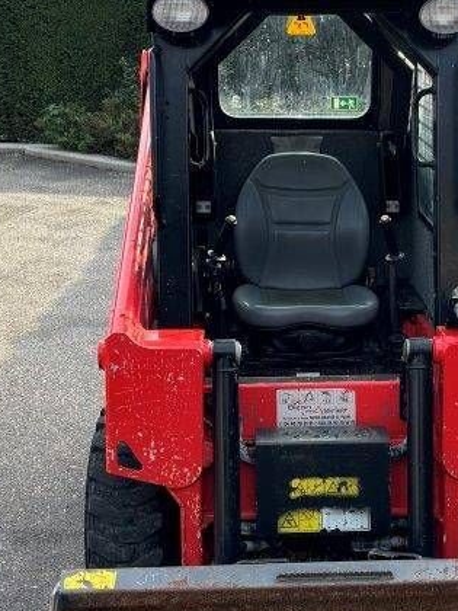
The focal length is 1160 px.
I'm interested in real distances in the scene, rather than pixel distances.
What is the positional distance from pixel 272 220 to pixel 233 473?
4.23 ft

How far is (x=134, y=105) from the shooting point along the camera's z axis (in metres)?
17.1

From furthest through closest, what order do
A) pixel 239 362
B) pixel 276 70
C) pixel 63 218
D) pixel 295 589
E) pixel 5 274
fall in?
pixel 63 218 > pixel 5 274 > pixel 276 70 > pixel 239 362 > pixel 295 589

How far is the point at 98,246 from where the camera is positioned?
11359 millimetres

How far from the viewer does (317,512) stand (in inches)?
152

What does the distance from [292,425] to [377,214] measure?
148 cm

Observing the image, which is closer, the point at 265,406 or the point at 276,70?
the point at 265,406

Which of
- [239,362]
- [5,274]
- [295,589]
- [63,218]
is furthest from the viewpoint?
[63,218]

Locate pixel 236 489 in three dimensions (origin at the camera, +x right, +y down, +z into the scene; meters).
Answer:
(0.02, 0.61, 3.84)

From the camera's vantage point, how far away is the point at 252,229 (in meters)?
4.75

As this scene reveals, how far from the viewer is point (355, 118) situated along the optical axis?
530 cm

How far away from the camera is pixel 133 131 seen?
1648cm

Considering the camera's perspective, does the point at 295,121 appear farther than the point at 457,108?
Yes

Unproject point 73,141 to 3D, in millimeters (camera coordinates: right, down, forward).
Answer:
(-2203, -2329, 16911)

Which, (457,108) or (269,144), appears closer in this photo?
(457,108)

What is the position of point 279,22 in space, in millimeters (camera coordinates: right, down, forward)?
(220, -1203, 4983)

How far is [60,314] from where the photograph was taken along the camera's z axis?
8.91 metres

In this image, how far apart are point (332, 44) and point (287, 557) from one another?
2.33m

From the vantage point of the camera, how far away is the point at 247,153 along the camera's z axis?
5.23 m

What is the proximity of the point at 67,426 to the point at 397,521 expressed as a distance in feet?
9.52

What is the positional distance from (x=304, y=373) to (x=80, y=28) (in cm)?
1396

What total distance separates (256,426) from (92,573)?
0.88m

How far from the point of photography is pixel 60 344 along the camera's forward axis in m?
8.12
